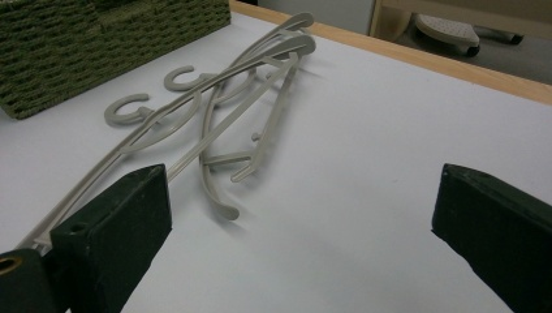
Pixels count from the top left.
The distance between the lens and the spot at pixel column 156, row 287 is 21 cm.
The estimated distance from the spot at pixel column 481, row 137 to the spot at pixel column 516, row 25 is 116 cm.
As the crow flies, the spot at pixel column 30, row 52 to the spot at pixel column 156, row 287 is 32 cm.
